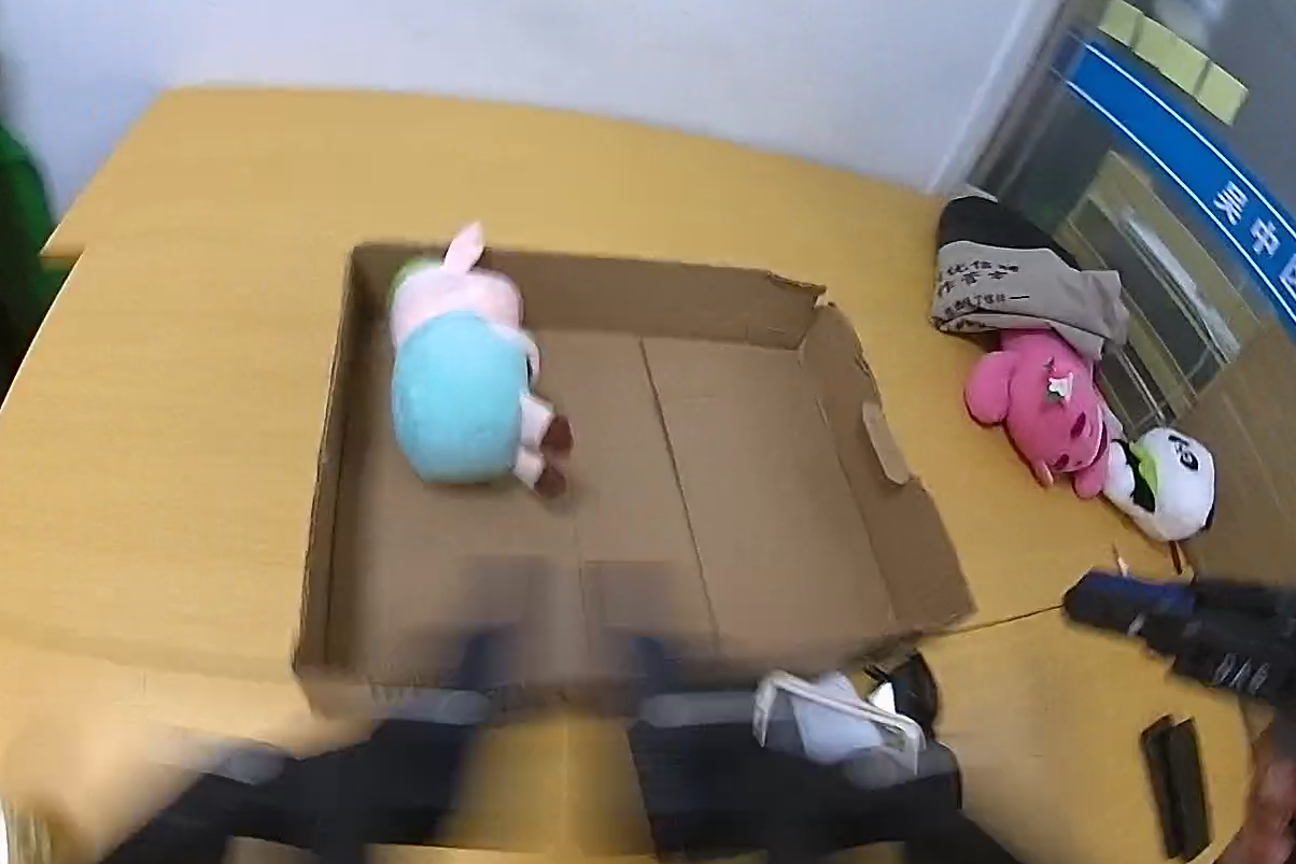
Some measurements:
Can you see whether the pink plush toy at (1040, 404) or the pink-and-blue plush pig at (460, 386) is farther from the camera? the pink plush toy
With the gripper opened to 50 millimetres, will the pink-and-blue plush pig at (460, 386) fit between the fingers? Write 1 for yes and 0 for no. 0
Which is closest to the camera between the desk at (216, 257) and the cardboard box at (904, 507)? the cardboard box
